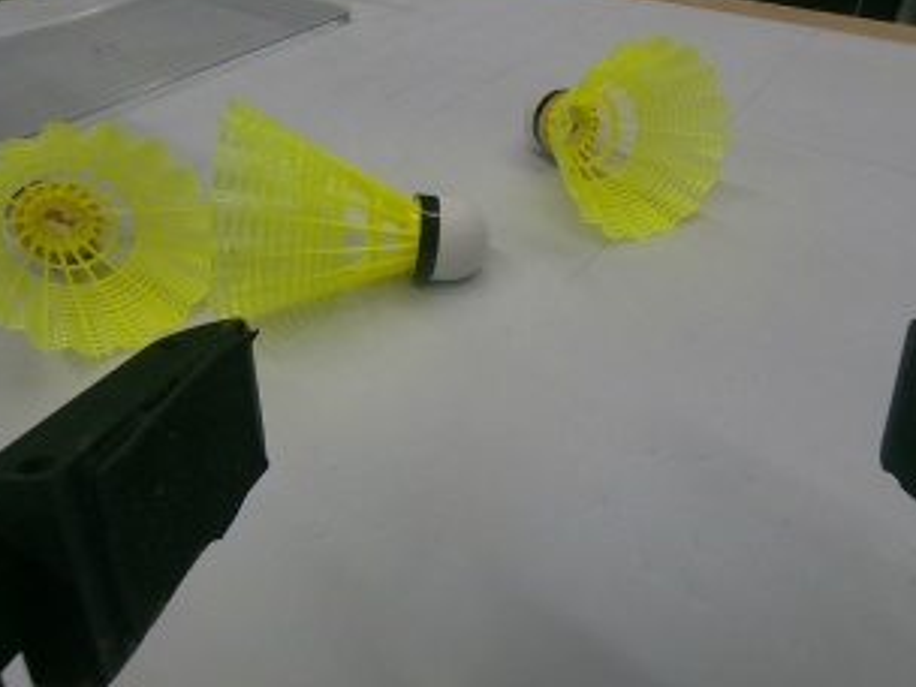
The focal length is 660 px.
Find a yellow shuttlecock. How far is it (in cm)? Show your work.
Pixel: (79, 230)
Edges: (84, 131), (84, 354)
Size in pixels = 354 - 131 = 223 px
True size ≈ 6.3 cm
Depth = focal length · true size / size in pixels = 660 · 6.3 / 223 = 18.6 cm
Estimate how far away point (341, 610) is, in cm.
13.6
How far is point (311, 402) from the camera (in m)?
0.18
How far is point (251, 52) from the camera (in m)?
0.37
